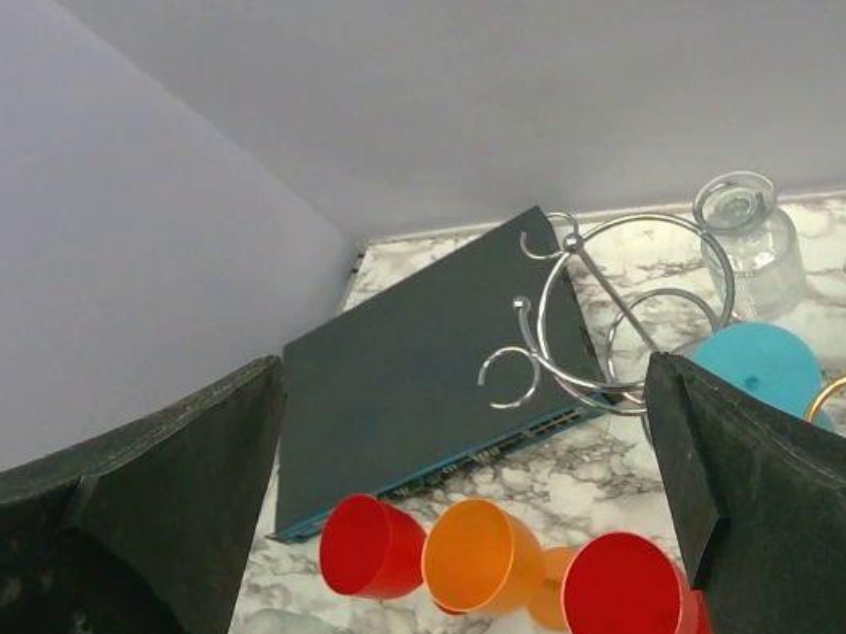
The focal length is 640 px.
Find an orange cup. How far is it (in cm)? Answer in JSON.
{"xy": [481, 557], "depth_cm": 54.3}
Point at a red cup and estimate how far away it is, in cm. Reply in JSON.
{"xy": [370, 549], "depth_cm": 57.8}
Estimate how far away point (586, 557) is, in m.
0.444
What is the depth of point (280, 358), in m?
0.942
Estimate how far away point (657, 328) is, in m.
0.695
